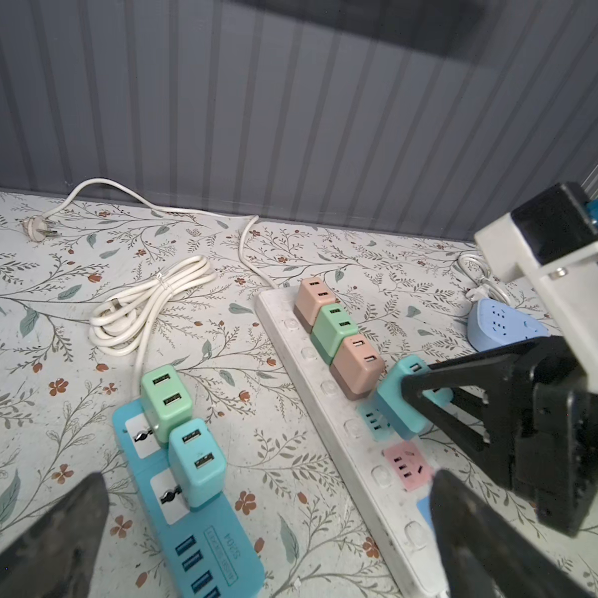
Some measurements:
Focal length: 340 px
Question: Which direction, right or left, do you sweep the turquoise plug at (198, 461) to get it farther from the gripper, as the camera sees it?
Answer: Left.

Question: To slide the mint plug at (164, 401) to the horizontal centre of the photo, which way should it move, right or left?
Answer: Right.

